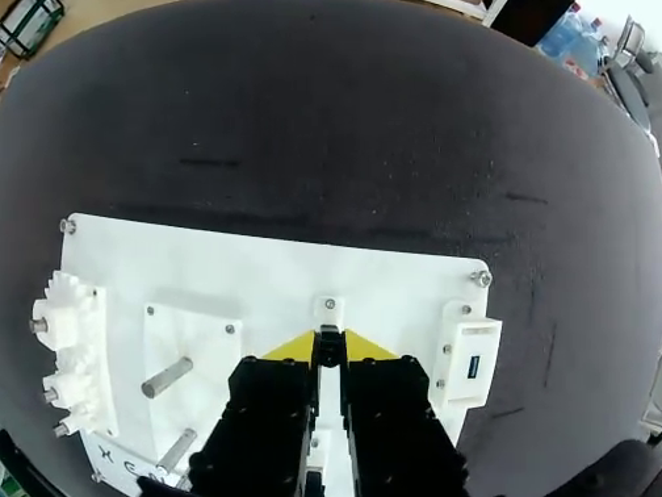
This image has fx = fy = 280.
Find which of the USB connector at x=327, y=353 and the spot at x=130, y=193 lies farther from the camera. The farther one is the spot at x=130, y=193.
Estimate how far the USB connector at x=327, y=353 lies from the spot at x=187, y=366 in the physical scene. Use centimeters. The distance is about 7.9 cm.
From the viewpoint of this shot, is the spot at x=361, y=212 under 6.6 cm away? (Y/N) N
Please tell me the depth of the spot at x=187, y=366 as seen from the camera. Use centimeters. The camera is 12.4 cm from the spot at x=187, y=366.
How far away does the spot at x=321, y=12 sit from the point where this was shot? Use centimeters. That's 16.5 cm.
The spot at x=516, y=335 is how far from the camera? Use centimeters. Roughly 15.4 cm from the viewpoint.
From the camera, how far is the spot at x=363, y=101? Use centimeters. Approximately 16.0 cm.
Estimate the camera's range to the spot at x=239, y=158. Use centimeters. Approximately 15.4 cm.
